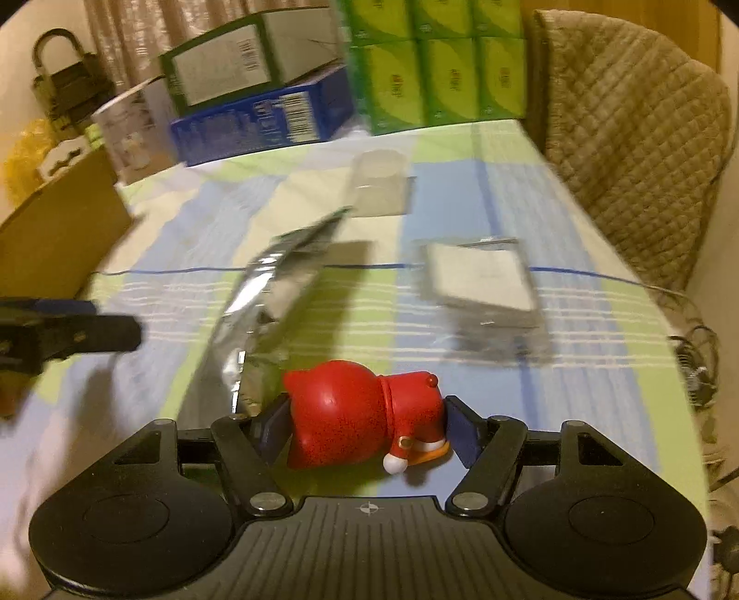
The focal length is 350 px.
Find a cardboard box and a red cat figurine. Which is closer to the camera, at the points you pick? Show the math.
Cardboard box: at (306, 111), depth ~ 40.5 cm
Red cat figurine: at (350, 413), depth ~ 11.3 cm
Depths: 11.3 < 40.5
Closer to the camera: red cat figurine
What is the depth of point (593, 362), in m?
0.17
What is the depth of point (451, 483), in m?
0.14
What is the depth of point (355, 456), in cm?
11.7
